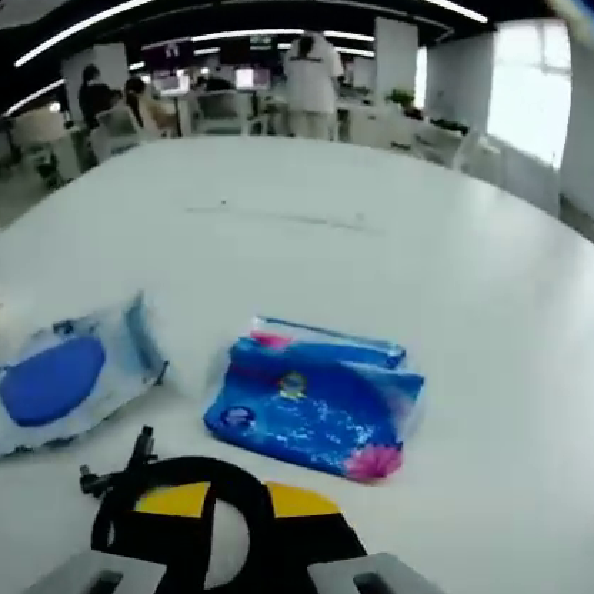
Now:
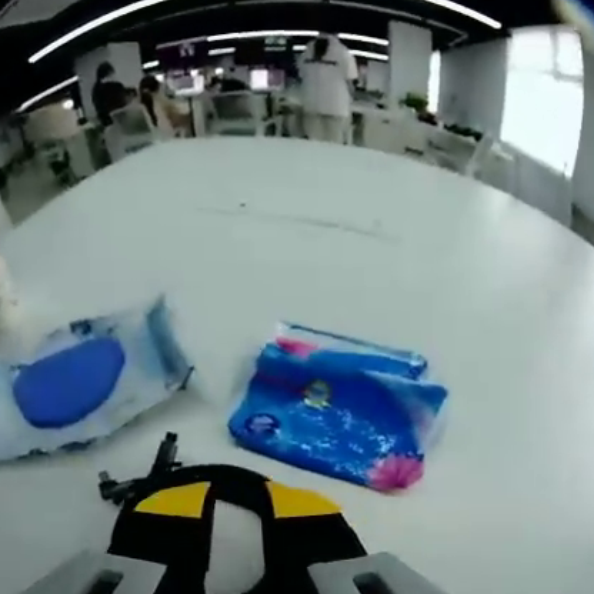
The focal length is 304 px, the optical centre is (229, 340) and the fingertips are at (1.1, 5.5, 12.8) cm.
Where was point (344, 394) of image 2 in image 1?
[320, 385]
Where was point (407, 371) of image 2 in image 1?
[385, 361]
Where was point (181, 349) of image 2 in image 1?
[158, 346]
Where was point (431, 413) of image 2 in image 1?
[409, 401]
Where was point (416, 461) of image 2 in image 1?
[395, 451]
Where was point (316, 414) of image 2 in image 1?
[291, 406]
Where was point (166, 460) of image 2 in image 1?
[143, 453]
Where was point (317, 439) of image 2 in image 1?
[293, 429]
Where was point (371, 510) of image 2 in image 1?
[350, 500]
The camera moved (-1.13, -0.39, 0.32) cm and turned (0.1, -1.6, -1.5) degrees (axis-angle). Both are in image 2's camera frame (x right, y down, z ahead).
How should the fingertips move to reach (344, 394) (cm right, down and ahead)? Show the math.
Same point in image 1: (320, 385)
Lens distortion: too large to triangulate
Depth by eye ≈ 18.3 cm
Right of the camera ≈ 7.4 cm
Down from the camera ≈ 3.5 cm
Offset = (right, down, depth) - fingertips = (7.4, 3.5, 18.3) - (1.1, 5.5, 12.8) = (6.3, -2.0, 5.5) cm
Between the fingers? no
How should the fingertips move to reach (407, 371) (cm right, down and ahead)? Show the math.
Same point in image 1: (385, 361)
Lens distortion: too large to triangulate
Depth by eye ≈ 19.2 cm
Right of the camera ≈ 12.9 cm
Down from the camera ≈ 2.3 cm
Offset = (right, down, depth) - fingertips = (12.9, 2.3, 19.2) - (1.1, 5.5, 12.8) = (11.8, -3.2, 6.4) cm
Between the fingers? no
